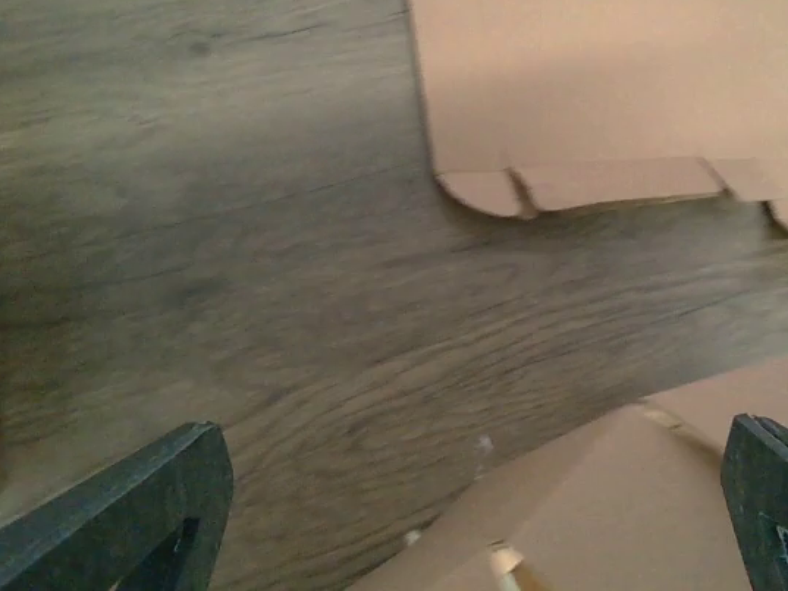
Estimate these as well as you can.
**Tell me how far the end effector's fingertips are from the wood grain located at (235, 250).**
35.4 centimetres

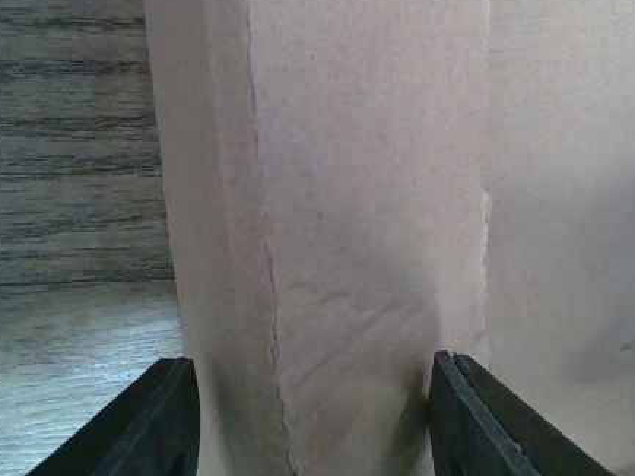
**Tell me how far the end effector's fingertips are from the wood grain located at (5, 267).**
6.4 centimetres

